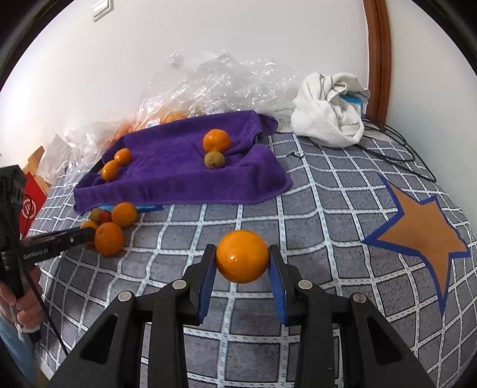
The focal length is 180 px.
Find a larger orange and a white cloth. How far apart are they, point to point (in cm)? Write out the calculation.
Larger orange: at (242, 253), depth ≈ 10.3 cm
White cloth: at (322, 115), depth ≈ 23.4 cm
Offset across the image ≈ 20.1 cm
Depth offset = 23.4 − 10.3 = 13.1 cm
Total distance = √(offset across the image² + depth offset²) = √(20.1² + 13.1²) = 24.0 cm
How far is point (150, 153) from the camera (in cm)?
32.5
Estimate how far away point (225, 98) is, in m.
0.384
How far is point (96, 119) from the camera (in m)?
0.465
